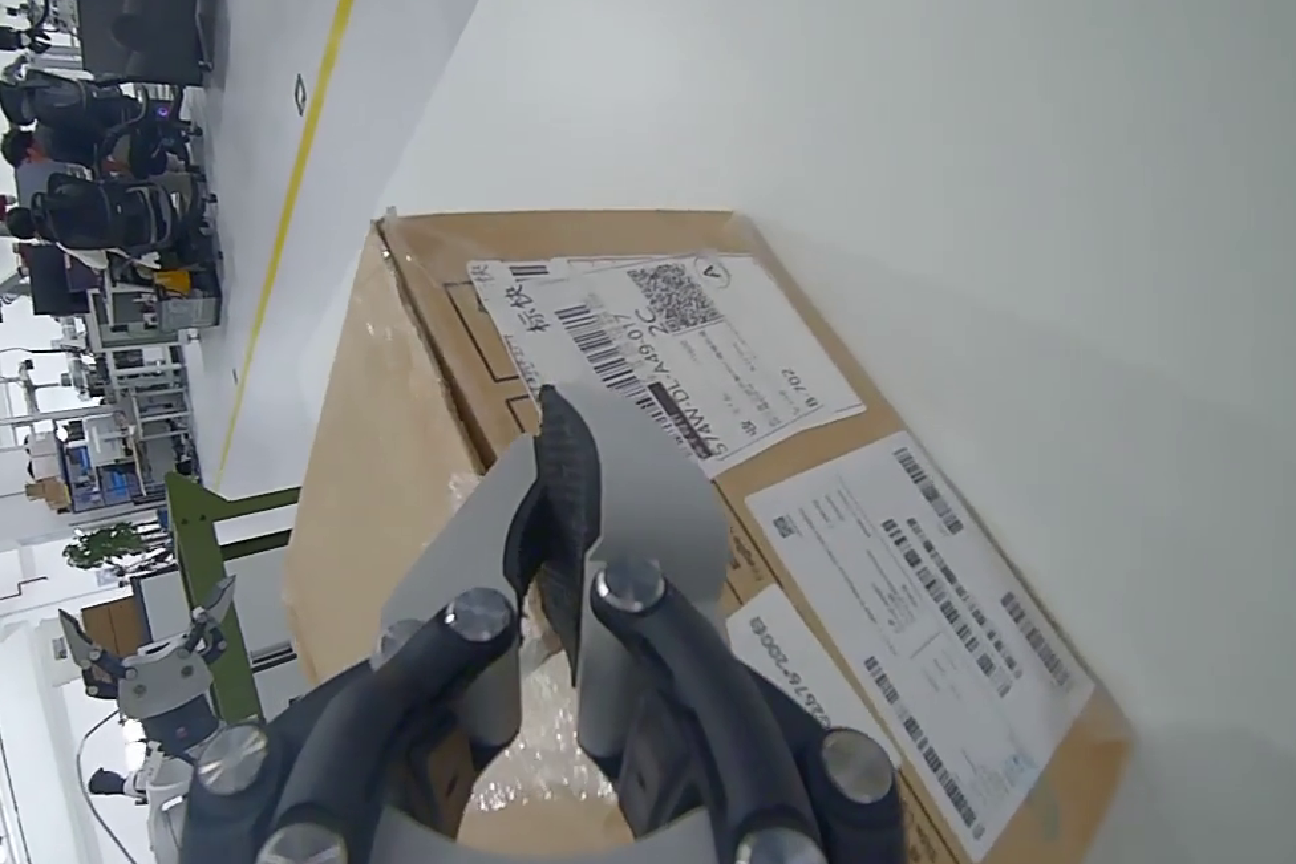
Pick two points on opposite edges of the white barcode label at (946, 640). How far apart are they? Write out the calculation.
Real size ≈ 10.6 cm
Edges: (833, 460), (1035, 780)
Apparent size = sqrt((1035 - 833)^2 + (780 - 460)^2) = 378 px
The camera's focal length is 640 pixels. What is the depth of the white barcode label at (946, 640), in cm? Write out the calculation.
Distance = focal length * real size / apparent size = 640 * 10.6 / 378 = 17.9 cm
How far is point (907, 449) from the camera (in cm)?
21.8
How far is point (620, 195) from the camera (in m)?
0.316
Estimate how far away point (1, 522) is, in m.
4.897
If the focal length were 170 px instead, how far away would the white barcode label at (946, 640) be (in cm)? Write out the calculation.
Distance = focal length * real size / apparent size = 170 * 10.6 / 378 = 4.8 cm
